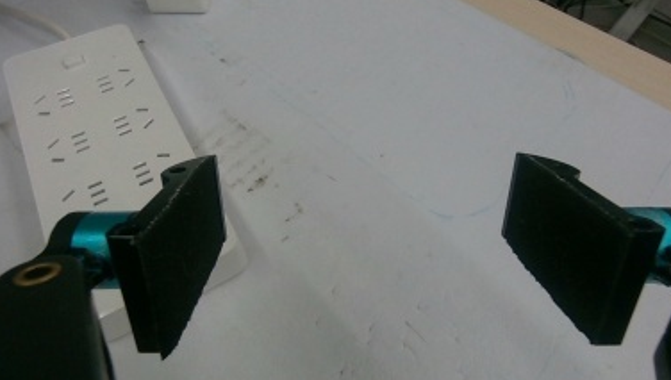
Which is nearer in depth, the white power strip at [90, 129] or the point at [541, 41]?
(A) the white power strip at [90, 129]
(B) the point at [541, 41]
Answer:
A
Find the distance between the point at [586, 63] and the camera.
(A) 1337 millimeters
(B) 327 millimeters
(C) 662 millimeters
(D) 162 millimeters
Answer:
B
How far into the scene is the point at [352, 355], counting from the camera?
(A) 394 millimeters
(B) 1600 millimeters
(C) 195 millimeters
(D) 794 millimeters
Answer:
C
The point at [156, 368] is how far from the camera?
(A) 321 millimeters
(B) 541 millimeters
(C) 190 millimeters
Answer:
C
